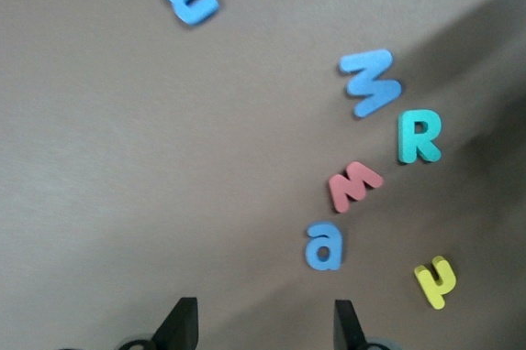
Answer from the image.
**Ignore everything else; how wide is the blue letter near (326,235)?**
about 0.024 m

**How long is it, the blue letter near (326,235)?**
about 0.034 m

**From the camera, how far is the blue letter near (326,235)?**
about 0.244 m

